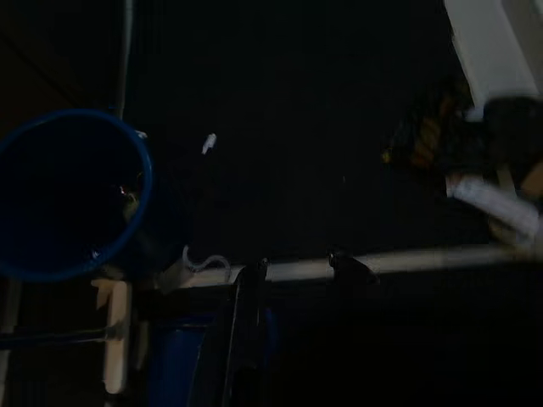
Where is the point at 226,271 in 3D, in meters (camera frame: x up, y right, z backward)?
(-0.151, -0.097, -0.727)

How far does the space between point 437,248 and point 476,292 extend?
112 millimetres

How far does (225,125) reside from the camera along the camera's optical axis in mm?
839

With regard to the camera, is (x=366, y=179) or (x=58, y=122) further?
(x=366, y=179)

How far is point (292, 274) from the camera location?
715 mm

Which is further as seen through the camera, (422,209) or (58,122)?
(422,209)

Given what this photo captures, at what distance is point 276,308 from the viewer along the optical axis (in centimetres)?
69.6

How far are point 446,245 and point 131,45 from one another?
0.947m

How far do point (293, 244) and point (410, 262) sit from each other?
247 millimetres

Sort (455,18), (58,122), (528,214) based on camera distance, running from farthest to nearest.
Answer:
1. (455,18)
2. (528,214)
3. (58,122)

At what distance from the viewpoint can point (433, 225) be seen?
0.737 m

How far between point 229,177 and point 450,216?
0.497 m

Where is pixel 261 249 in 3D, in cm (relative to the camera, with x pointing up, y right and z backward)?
(-10.5, -2.3, -73.4)

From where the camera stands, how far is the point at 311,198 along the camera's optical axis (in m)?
0.764

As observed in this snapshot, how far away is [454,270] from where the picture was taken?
2.333ft

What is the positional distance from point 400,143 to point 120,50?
29.81 inches

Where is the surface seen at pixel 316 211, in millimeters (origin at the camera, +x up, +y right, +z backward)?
(-24, 95, -755)

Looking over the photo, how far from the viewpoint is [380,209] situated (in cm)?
75.1

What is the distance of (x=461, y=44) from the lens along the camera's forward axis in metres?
0.879

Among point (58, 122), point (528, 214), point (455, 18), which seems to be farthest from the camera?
point (455, 18)

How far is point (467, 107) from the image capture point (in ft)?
2.524

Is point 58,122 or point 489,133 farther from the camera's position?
point 489,133

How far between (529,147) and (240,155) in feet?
2.039
